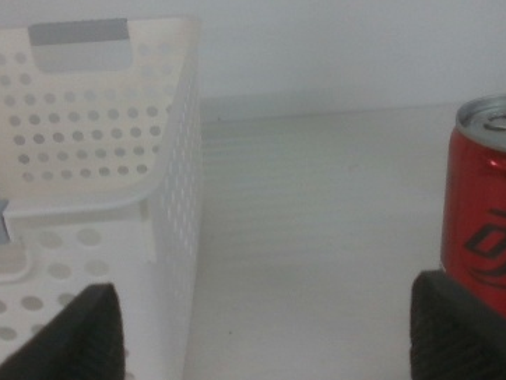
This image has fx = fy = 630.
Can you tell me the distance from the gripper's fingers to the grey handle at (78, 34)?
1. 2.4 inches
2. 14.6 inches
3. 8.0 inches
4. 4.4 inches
2.
